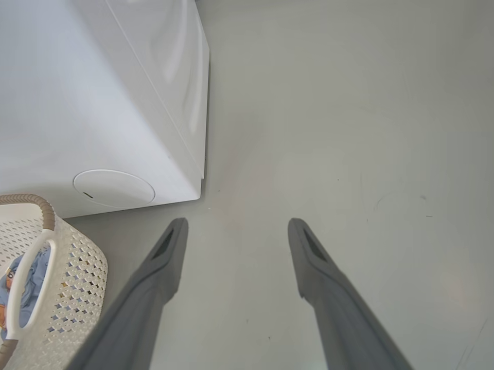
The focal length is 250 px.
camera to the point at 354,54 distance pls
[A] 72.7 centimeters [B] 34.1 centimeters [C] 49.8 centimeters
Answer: C
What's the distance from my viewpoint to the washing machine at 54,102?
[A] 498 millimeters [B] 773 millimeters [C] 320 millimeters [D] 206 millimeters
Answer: D
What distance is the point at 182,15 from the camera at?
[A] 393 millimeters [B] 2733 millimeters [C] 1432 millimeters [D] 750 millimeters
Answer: A
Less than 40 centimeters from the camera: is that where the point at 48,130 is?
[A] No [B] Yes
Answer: B
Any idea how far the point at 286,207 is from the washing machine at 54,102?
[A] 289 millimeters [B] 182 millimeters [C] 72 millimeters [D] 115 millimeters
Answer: A
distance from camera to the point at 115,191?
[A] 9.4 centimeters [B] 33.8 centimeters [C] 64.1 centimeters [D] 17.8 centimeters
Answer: B
